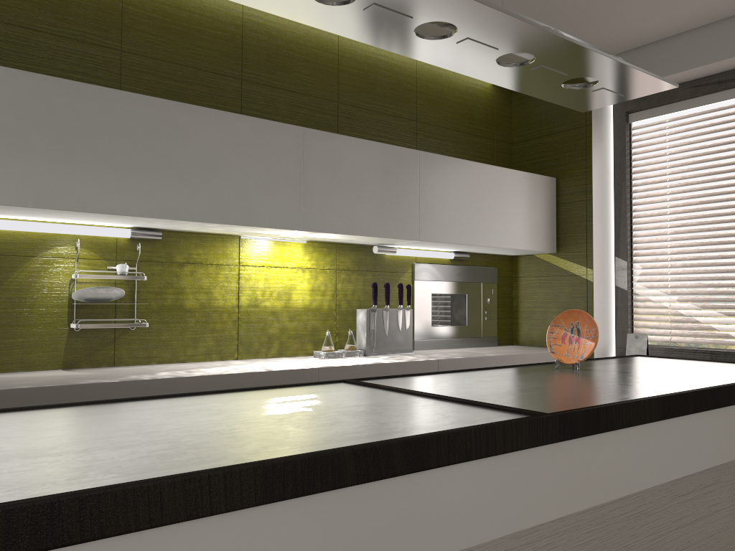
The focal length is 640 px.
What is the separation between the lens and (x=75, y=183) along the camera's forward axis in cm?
208

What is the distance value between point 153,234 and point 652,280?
8.33 feet

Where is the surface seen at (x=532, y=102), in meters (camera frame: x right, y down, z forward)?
(0.99, -1.04, 3.83)

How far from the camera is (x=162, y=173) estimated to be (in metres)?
2.26

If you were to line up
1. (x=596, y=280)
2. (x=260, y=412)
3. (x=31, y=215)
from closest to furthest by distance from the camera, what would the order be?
(x=260, y=412), (x=31, y=215), (x=596, y=280)

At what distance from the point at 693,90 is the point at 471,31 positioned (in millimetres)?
2248

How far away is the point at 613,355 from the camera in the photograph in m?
3.57

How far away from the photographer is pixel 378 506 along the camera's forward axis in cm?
94

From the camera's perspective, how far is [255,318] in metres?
2.84

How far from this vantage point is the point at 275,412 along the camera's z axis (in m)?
1.22

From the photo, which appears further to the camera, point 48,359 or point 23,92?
point 48,359

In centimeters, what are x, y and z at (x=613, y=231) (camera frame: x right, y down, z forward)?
(139, -25, 361)

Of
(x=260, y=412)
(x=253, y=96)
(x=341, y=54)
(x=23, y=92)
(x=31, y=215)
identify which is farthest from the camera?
(x=341, y=54)

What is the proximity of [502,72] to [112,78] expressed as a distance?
156 centimetres

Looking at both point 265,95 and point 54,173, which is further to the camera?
point 265,95

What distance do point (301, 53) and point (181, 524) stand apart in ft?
8.68

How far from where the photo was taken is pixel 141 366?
2.49 meters

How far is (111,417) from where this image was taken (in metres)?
1.15

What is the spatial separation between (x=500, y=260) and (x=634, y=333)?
0.86m

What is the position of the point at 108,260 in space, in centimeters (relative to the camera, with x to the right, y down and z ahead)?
(-100, -6, 246)

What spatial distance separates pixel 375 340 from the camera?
10.0ft

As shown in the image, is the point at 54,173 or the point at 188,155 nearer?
the point at 54,173

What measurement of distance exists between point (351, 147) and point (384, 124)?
0.62m
